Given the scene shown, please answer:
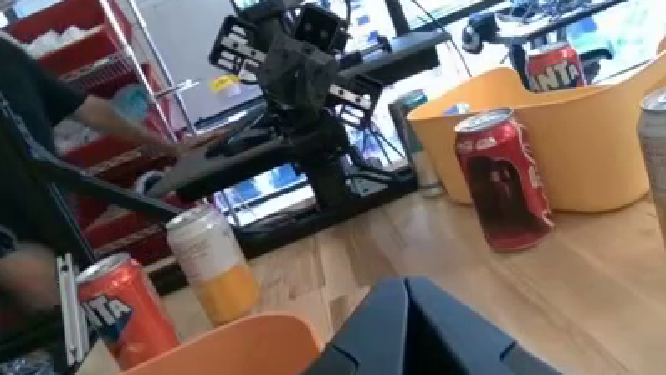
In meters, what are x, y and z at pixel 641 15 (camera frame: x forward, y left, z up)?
(2.628, -1.533, 0.851)

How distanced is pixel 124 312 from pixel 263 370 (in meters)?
0.223

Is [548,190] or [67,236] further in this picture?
[67,236]

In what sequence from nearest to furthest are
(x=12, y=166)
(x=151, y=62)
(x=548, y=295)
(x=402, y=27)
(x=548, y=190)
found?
(x=548, y=295)
(x=548, y=190)
(x=12, y=166)
(x=402, y=27)
(x=151, y=62)

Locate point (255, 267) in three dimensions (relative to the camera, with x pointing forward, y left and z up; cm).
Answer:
(72.4, 10.2, -10.6)

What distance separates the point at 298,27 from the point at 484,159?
0.267 meters

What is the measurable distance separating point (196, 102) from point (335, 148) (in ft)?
8.669

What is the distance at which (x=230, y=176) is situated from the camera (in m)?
1.332

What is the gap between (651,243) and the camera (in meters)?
0.415

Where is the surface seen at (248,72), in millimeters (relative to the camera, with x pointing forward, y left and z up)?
(597, 91, 124)

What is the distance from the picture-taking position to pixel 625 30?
2641 millimetres

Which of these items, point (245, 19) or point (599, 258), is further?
point (245, 19)

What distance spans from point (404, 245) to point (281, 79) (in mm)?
221

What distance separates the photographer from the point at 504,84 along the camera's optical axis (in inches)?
27.02

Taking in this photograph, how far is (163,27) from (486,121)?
297.6 cm

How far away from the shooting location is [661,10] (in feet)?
8.629

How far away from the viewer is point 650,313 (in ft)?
1.129

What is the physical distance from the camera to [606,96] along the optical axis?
1.466ft

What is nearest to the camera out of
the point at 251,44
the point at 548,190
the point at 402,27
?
the point at 548,190

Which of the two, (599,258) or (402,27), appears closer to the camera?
(599,258)

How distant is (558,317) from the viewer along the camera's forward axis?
0.378m

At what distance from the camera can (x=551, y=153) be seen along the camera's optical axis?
49.3cm

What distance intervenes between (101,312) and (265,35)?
327 millimetres
